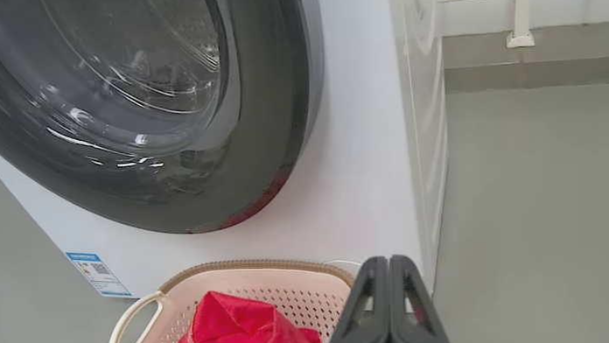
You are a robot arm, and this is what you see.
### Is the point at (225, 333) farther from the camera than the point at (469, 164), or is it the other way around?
point at (469, 164)

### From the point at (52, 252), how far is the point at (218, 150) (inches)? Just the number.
28.8

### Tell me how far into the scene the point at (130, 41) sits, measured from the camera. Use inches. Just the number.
20.0

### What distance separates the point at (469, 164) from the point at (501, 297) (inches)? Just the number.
13.2

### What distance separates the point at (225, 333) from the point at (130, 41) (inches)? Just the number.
13.5

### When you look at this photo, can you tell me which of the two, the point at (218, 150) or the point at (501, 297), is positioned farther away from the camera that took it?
point at (501, 297)

